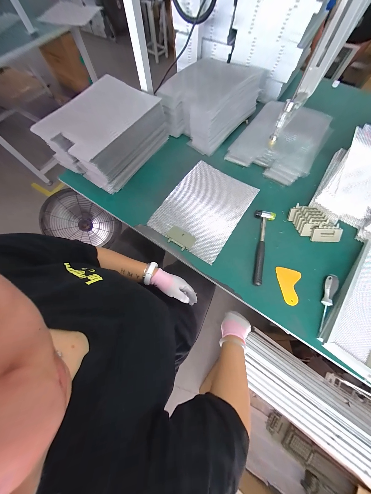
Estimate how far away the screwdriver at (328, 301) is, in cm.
42.4
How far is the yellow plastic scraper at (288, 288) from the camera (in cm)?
45.0
